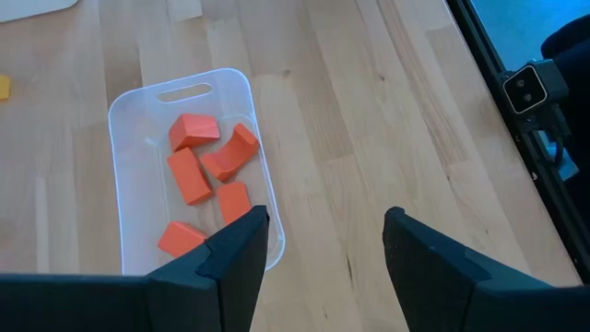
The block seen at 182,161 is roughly 1.2 in across.
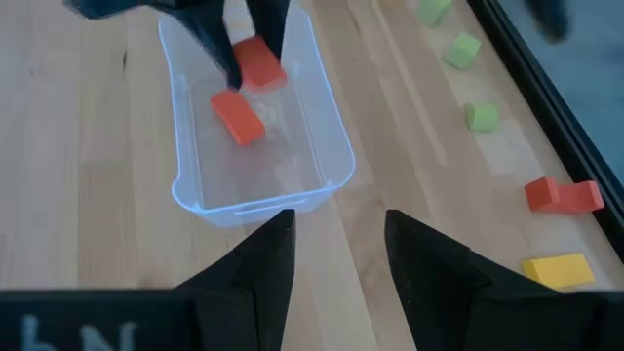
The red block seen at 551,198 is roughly 1.2 in across.
